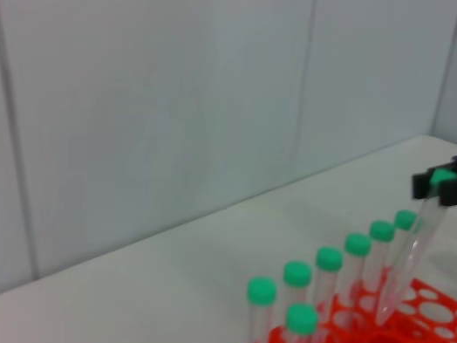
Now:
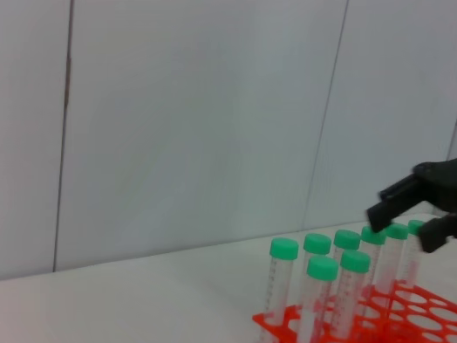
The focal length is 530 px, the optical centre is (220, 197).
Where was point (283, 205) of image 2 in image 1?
[271, 163]
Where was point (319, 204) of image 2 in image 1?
[309, 153]
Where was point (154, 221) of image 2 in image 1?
[135, 211]
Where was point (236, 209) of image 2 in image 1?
[221, 179]
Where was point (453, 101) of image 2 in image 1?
[451, 14]
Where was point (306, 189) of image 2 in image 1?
[294, 142]
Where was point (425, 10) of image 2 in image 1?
out of view
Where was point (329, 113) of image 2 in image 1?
[313, 60]
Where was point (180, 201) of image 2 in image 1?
[160, 186]
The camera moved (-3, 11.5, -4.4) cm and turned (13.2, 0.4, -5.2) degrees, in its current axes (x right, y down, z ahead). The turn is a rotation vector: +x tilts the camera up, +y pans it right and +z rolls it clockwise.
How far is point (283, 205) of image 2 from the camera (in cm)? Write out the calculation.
In image 1: (271, 163)
Lens distortion: small
Without the rotation = (271, 163) rotated by (-13.2, -0.4, 5.2) degrees = (265, 290)
Parallax in y = 290 - 205 = 85 px
Pixels from centre = 290 - 197 = 93 px
Depth = (focal length * move down - pixels from centre * move ahead) / parallax = (530 * 11.5 - 93 * (-4.4)) / 85 = (6095 - (-409.2)) / 85 = 6504.2 / 85 = 76.5 cm
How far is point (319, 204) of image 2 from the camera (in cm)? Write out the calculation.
In image 1: (309, 153)
Lens distortion: small
Without the rotation = (309, 153) rotated by (-13.2, -0.4, 5.2) degrees = (304, 284)
Parallax in y = 284 - 204 = 80 px
Pixels from centre = 284 - 197 = 87 px
Depth = (focal length * move down - pixels from centre * move ahead) / parallax = (530 * 11.5 - 87 * (-4.4)) / 80 = (6095 - (-382.8)) / 80 = 6477.8 / 80 = 81.0 cm
